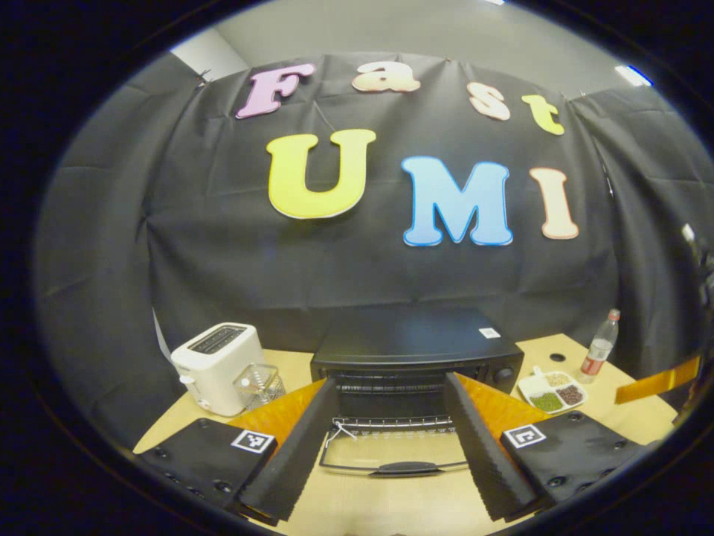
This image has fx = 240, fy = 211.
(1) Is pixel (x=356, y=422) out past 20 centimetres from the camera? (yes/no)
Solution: yes
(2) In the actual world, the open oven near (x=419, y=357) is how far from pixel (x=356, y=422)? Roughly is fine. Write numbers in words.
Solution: twenty-one centimetres
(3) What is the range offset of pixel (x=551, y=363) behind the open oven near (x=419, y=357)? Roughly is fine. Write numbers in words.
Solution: thirteen centimetres
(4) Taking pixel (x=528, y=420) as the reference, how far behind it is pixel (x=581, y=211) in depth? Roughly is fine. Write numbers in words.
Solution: fifty-three centimetres
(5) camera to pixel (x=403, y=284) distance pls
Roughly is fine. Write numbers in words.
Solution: sixty-seven centimetres
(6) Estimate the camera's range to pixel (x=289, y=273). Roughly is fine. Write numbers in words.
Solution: sixty-seven centimetres
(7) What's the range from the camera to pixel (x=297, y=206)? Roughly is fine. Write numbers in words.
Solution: sixty-five centimetres
